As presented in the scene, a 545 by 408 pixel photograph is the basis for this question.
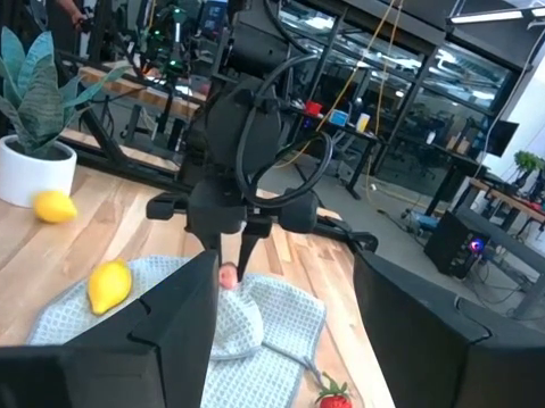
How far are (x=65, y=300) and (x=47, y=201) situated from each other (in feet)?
0.585

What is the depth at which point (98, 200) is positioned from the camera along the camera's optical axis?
0.594 m

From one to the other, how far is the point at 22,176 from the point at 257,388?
40.7cm

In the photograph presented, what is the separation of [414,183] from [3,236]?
15.662 ft

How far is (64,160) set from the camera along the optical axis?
50.8 cm

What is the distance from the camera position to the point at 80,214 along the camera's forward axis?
0.540 metres

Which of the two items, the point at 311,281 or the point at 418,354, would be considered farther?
the point at 311,281

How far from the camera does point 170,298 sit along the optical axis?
7.3 cm

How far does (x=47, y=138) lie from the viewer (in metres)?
0.496

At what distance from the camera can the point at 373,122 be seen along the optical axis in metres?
4.316

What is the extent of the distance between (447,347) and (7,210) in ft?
1.843

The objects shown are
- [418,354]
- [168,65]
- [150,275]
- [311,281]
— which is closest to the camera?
[418,354]

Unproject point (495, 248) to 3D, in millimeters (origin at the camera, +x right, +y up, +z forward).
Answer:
(2131, -425, 3600)

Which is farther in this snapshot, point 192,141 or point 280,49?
point 192,141

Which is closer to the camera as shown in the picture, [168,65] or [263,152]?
[263,152]

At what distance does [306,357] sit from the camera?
44.2cm

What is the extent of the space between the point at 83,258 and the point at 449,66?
4.680 meters

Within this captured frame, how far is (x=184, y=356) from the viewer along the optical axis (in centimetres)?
7.0

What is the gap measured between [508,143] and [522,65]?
892mm

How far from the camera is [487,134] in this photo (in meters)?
4.106

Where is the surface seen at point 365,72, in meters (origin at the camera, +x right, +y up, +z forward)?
(1.012, 1.436, 4.068)

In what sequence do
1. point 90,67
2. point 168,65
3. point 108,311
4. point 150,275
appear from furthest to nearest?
point 168,65 > point 90,67 > point 150,275 > point 108,311

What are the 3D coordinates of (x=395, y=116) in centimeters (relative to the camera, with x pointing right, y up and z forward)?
(141.1, 100.9, 431.8)
